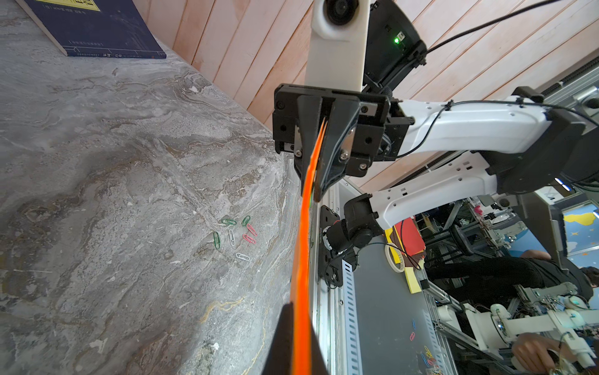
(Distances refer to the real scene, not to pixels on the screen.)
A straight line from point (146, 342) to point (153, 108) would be 13.8in long.
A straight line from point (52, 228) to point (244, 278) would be 9.2in long.
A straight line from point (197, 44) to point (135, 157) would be 15.1in long.
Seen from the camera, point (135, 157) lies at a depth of 12.7in.
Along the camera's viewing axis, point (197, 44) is 21.5in out.
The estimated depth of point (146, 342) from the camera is 9.1in.
